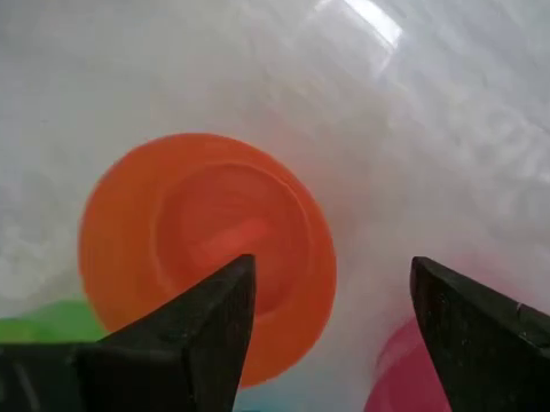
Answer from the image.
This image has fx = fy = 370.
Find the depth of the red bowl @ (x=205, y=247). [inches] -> Around 9 inches
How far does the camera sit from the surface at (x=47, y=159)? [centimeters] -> Around 24 centimeters
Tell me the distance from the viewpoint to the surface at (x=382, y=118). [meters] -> Around 0.20 meters
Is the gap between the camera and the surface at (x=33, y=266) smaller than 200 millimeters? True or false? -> False
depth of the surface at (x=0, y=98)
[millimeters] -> Around 235 millimeters
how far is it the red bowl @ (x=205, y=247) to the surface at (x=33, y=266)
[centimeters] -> Around 13 centimeters
